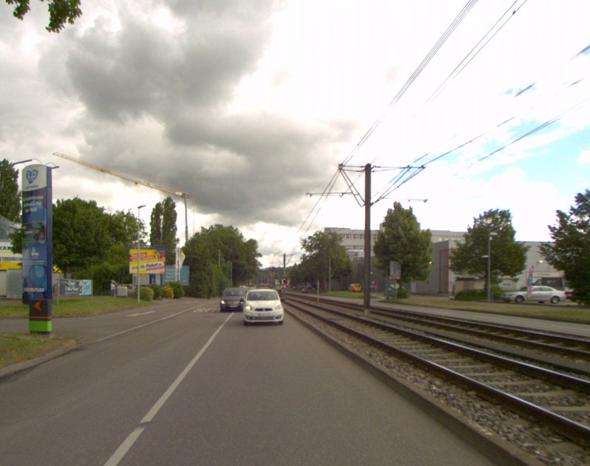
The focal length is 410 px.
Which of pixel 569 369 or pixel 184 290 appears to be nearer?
pixel 569 369

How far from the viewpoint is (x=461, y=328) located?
1577cm

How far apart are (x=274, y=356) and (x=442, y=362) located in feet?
12.0

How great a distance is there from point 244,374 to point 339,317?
13.5 meters

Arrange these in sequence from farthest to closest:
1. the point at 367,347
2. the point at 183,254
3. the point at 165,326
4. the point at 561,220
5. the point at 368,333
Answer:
1. the point at 183,254
2. the point at 561,220
3. the point at 165,326
4. the point at 368,333
5. the point at 367,347

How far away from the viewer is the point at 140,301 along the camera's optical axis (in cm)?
3249

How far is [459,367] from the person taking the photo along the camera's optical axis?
806 centimetres

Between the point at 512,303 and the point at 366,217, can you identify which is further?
the point at 512,303

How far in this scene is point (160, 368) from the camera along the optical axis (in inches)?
319

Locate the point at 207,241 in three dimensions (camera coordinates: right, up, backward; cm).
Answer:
(-1508, -165, -6837)

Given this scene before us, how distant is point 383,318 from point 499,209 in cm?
2864

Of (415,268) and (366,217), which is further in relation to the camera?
(415,268)

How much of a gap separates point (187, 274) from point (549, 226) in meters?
41.1

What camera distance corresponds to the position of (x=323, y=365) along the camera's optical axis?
8302 mm

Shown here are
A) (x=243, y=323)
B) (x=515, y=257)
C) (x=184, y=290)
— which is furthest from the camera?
(x=184, y=290)

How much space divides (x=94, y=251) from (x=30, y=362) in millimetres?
26734

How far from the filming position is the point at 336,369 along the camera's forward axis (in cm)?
781

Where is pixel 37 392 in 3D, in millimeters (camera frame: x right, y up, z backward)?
(-4308, -2633, -6117)

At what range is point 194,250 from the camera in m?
56.1

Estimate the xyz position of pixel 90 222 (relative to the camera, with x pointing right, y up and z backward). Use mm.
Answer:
(-15948, 728, -30812)

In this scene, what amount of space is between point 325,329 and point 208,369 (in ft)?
23.9

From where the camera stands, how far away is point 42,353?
8689 millimetres

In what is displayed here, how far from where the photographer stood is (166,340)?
40.5 feet
